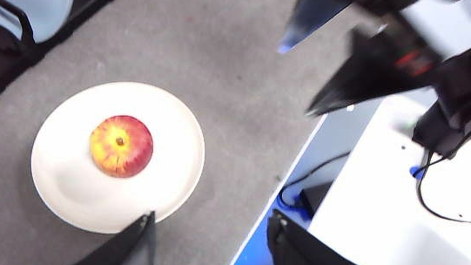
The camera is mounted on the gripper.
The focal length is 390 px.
If only the gripper can be moved, which way, right or left, should it go in the camera image to line up with the apple?
left
If this photo were printed on thin paper and viewed from the front, which side would the apple be on, right or left?
left
Was the camera aimed too far left to have the plate at <95, 201> centred?
no
